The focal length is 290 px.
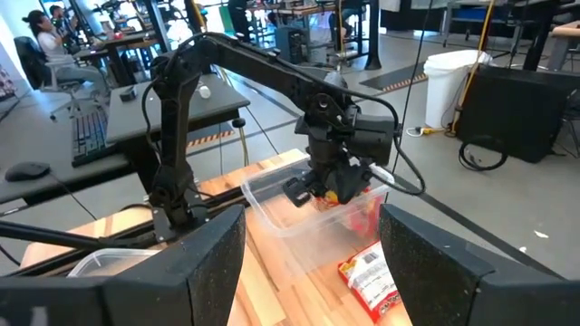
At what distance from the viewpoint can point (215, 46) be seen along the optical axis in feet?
1.451

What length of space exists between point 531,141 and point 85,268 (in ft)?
8.487

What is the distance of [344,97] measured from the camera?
44.7cm

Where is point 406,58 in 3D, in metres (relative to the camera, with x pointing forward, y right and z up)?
(4.655, 1.888, 1.685)

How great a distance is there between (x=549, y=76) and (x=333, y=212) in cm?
230.7

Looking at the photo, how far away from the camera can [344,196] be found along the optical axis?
1.636 ft

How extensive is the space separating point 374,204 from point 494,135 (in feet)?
7.088

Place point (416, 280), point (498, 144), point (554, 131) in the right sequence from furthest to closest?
point (498, 144) > point (554, 131) > point (416, 280)

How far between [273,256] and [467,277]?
0.578 metres

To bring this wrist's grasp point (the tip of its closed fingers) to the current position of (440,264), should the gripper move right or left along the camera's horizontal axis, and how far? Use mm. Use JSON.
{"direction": "right", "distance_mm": 27}

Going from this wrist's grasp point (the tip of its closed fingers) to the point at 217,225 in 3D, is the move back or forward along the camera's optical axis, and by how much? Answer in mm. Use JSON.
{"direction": "back", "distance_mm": 25}

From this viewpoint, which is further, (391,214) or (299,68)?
(299,68)

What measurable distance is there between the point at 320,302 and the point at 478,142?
2.329 m

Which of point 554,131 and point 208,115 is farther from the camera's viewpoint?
point 554,131

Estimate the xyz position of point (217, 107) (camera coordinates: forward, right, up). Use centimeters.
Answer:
(100.4, -24.2, 19.4)

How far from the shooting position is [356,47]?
195.97 inches

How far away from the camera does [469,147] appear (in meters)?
2.333

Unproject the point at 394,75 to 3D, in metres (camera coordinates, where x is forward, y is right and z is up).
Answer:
(4.099, 1.494, 1.240)

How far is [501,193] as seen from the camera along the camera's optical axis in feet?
6.180

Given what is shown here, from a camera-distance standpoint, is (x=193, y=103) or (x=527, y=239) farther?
(x=527, y=239)

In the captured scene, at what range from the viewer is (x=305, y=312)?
501 mm

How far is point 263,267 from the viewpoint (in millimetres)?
592

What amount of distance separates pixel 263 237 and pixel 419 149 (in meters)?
2.122

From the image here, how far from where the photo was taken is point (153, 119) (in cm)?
93.5

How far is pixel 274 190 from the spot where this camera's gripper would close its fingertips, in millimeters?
641

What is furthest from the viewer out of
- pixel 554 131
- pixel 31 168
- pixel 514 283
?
pixel 554 131

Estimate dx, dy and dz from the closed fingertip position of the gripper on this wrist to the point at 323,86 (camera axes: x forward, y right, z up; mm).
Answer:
(313, 40, 130)
